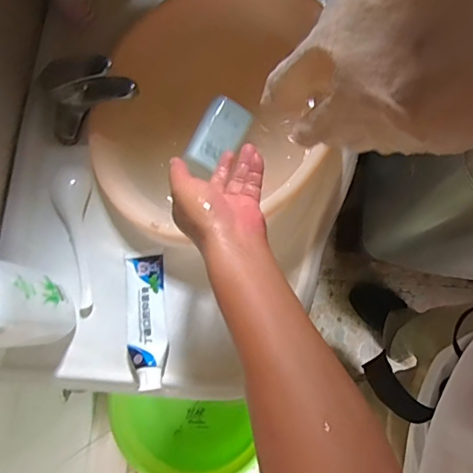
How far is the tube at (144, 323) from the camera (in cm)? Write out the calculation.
Opposite edges: (145, 255), (148, 391)
Actual size ~ 17.3 cm
Apparent size = sqrt((148 - 145)**2 + (391 - 255)**2) = 136 px
Focal length ~ 460 px
Distance from the camera = focal length * actual size / apparent size = 460 * 17.3 / 136 = 58.5 cm
